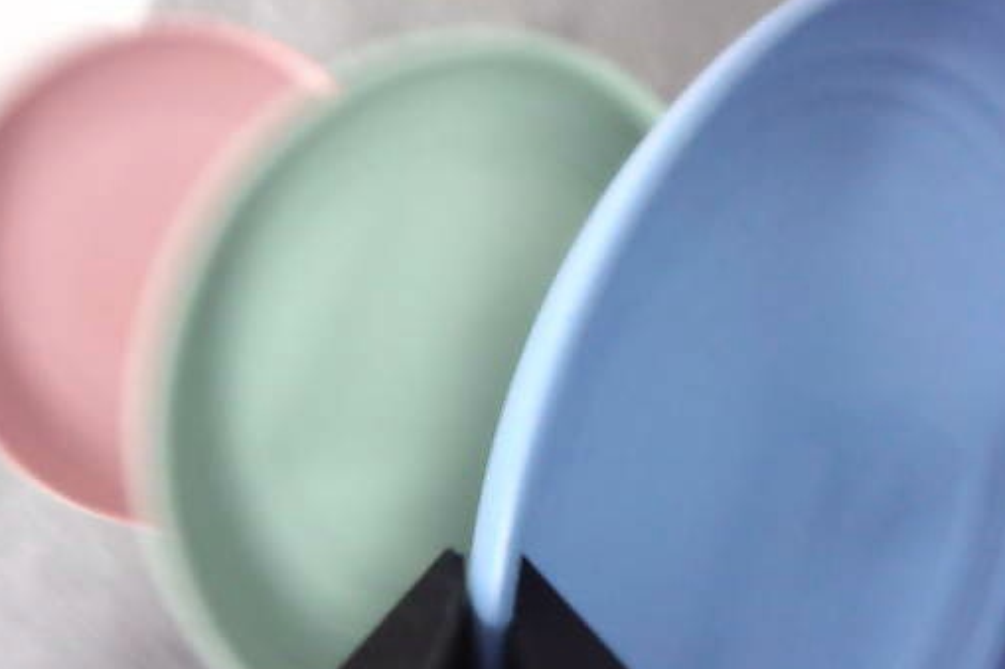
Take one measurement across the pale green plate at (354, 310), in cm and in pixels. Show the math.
Real span ≈ 16.8 cm
Edges: (213, 666), (490, 32)
Span in the image = √((490 − 213)² + (666 − 32)²) = 692 px
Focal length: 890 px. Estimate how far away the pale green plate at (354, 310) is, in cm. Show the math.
Depth = focal length × real span ÷ span in the image = 890 × 16.8 ÷ 692 = 21.6 cm
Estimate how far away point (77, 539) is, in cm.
57.0
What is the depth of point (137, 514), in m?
0.357
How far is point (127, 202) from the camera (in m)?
0.353
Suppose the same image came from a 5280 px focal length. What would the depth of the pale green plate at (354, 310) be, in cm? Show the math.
Depth = focal length × real span ÷ span in the image = 5280 × 16.8 ÷ 692 = 128.2 cm
